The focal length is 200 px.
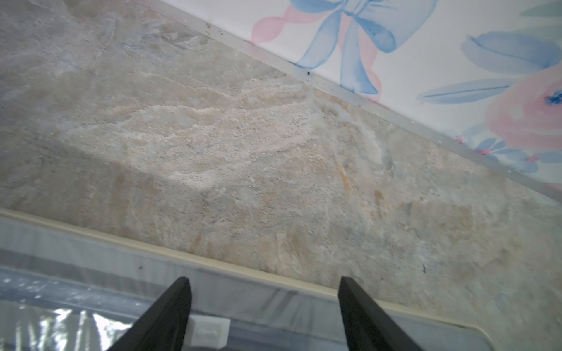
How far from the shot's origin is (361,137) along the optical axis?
9.67 inches

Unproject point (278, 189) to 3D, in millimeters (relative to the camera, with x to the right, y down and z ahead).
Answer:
(9, 13, 199)

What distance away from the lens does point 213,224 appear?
17.4 centimetres

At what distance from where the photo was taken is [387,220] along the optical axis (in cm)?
21.7

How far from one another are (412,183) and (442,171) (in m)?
0.058

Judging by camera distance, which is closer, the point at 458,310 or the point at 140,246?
the point at 140,246

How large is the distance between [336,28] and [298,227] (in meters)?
0.217

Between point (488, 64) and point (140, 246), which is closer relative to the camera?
point (140, 246)

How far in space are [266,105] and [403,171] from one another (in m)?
0.187

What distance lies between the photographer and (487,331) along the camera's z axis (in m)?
0.204

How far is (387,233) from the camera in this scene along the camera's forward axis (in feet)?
0.697

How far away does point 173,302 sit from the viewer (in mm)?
78

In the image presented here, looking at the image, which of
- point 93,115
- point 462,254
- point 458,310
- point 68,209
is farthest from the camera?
point 462,254

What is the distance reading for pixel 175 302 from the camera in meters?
0.079

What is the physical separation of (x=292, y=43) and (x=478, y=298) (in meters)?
0.351

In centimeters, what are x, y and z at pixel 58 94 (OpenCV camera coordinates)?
(-19.1, -6.9, 17.8)

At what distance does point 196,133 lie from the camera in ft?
0.645

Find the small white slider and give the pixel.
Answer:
(209, 333)
